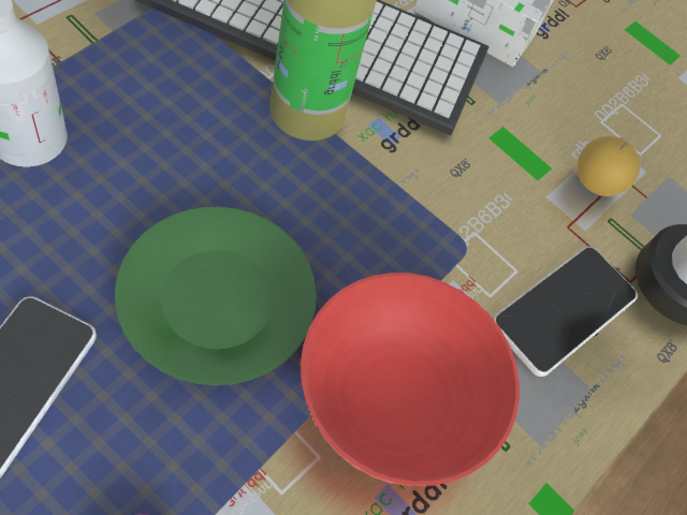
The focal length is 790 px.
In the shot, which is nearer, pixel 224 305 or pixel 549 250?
pixel 224 305

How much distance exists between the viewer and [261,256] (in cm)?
68.8

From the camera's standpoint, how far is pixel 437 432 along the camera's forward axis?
639mm

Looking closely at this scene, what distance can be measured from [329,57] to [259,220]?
153mm

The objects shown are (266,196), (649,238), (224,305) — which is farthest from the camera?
(649,238)

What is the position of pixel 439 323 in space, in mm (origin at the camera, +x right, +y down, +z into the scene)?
(81, 56, 665)

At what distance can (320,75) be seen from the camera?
2.255ft

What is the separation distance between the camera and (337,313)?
2.090ft

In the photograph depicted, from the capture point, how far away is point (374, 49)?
2.683ft

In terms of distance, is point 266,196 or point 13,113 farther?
point 266,196

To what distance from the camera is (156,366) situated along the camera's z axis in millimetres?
615

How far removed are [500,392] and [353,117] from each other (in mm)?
319

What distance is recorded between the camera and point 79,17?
0.794 metres

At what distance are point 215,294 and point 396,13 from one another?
38.4 centimetres

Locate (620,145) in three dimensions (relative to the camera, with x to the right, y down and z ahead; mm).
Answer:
(268, -108, 760)

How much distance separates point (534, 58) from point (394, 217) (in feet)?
0.921

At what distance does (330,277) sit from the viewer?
0.699 m

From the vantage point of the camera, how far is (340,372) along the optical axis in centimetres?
64.8

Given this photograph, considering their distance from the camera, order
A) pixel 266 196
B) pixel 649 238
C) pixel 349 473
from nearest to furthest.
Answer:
pixel 349 473
pixel 266 196
pixel 649 238

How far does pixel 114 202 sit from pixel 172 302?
0.113 metres

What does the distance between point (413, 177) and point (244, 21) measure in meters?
0.239

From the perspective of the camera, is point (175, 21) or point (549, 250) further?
point (175, 21)

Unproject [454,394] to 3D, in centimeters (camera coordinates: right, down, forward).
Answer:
(9.3, 11.4, 65.5)
